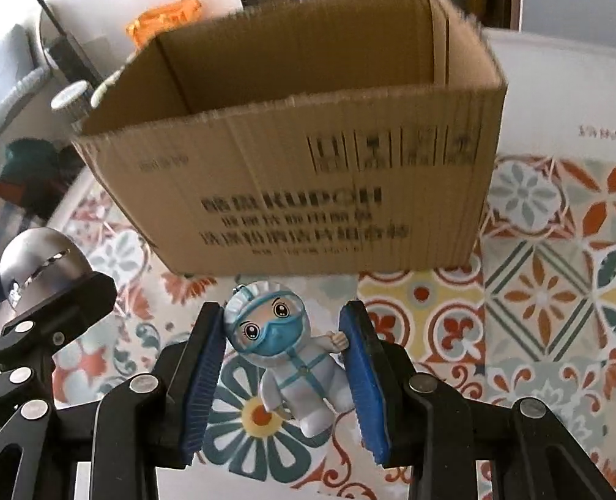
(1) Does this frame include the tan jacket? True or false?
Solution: False
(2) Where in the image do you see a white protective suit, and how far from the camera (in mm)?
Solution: x=289, y=365, 98 millimetres
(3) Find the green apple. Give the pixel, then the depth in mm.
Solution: No green apple in this image
